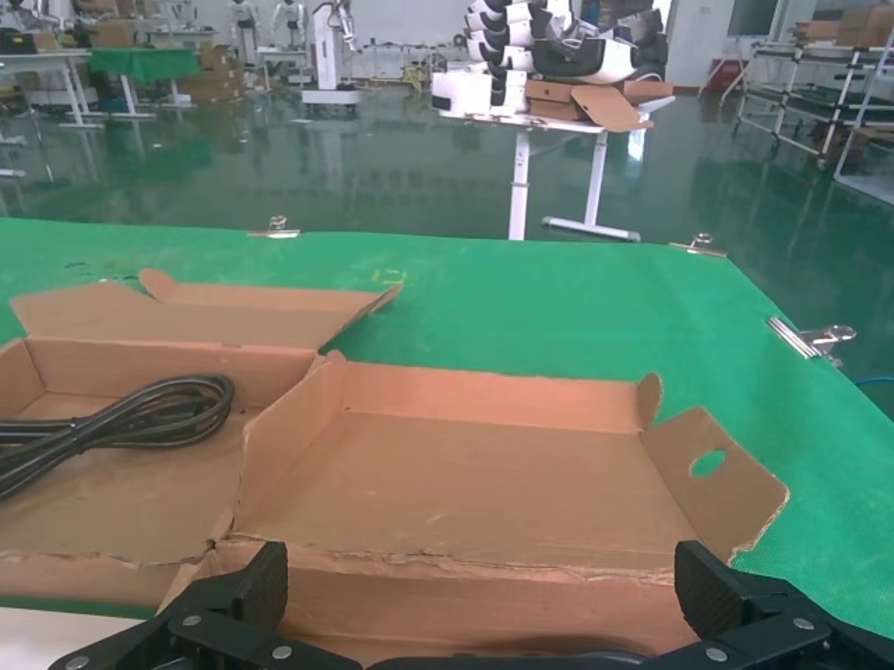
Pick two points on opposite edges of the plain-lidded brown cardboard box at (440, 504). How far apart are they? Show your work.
Actual size ≈ 25.1 cm
Opposite edges: (240, 491), (765, 526)
Apparent size = √((765 - 240)² + (526 - 491)²) = 526 px
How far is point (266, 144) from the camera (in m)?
3.81
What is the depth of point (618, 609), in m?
0.24
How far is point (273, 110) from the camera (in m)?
4.74
